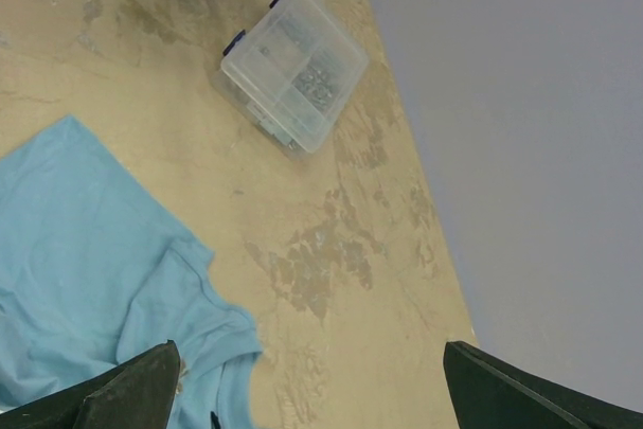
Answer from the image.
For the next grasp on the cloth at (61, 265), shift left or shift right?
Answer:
Left.
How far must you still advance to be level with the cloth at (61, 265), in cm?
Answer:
Roughly 15.9 centimeters.
